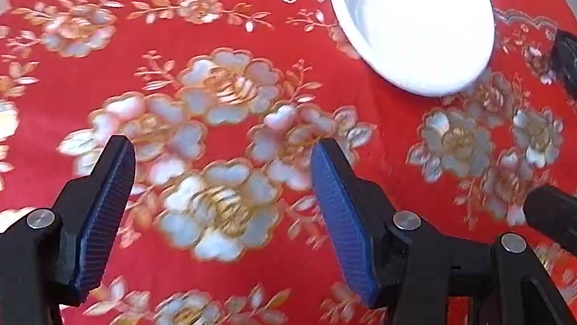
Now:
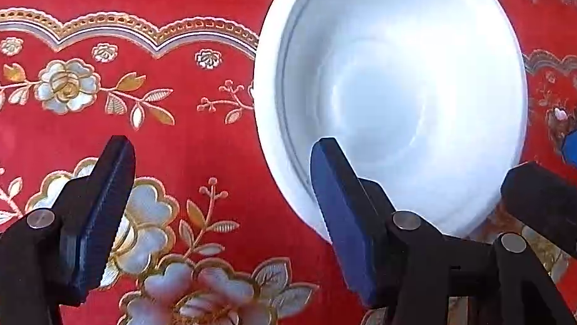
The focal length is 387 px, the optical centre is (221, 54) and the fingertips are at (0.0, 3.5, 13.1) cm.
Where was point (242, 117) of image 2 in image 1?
[314, 28]
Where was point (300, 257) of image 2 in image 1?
[361, 106]
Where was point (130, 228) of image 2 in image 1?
[252, 87]
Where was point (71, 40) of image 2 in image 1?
out of view
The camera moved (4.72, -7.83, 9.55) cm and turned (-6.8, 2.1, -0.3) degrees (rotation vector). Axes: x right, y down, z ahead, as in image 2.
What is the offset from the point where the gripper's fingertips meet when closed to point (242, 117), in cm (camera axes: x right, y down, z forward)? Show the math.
Same point in image 1: (314, 28)
Lens distortion: small
Without the rotation = (314, 28) rotated by (6.8, -2.1, 0.3) degrees = (301, -18)
Parallax in y = -18 − 117 = -135 px
Pixels from centre = -18 − 54 = -72 px
Depth = (focal length × move down − pixels from centre × move ahead) ÷ parallax = (387 × (-7.83) − (-72) × 9.55) ÷ (-135) = (-3030.21 − (-687.6)) ÷ (-135) = -2342.61 ÷ (-135) = 17.4 cm
Right of the camera = (x − centre x) × depth ÷ focal length = (242 − 221) × 17.4 ÷ 387 = 0.9 cm
Down from the camera = (y − centre y) × depth ÷ focal length = (117 − 54) × 17.4 ÷ 387 = 2.8 cm
From the fingertips = (right, down, depth) − fingertips = (0.9, 2.8, 17.4) − (0.0, 3.5, 13.1) = (0.9, -0.7, 4.3) cm
Between the fingers? no
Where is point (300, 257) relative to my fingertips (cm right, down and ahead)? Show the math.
Same point in image 1: (361, 106)
Lens distortion: too large to triangulate
Depth by eye ≈ 14.3 cm
Right of the camera ≈ 3.3 cm
Down from the camera ≈ 8.5 cm
From the fingertips = (right, down, depth) − fingertips = (3.3, 8.5, 14.3) − (0.0, 3.5, 13.1) = (3.3, 5.0, 1.2) cm
Between the fingers? no
